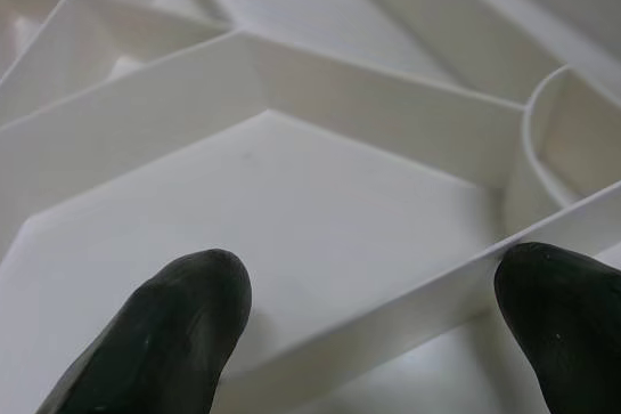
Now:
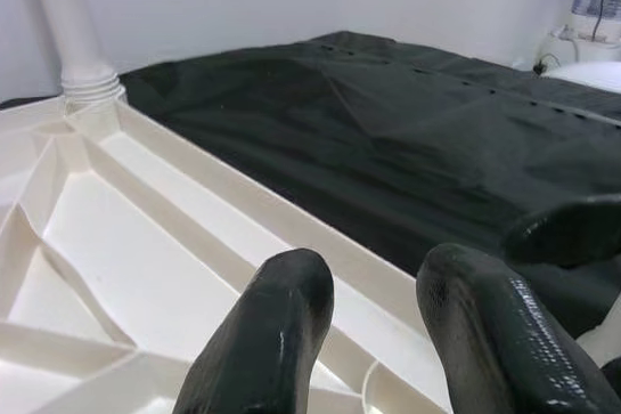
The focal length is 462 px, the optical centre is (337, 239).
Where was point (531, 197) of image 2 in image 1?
out of view
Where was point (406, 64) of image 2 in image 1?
out of view
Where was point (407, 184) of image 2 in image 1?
out of view
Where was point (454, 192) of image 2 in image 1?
out of view
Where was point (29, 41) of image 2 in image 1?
out of view
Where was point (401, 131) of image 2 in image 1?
out of view
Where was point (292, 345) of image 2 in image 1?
on the gripper
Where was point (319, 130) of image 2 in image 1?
out of view
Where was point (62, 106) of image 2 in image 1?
out of view
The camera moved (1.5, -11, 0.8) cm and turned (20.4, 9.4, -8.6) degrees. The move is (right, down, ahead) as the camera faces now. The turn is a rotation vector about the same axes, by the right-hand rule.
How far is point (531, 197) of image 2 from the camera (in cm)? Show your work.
Match in image 1: out of view, so can't triangulate
Depth ~ 37.7 cm
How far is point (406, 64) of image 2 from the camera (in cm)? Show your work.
Match in image 1: out of view, so can't triangulate
Depth ~ 68.9 cm
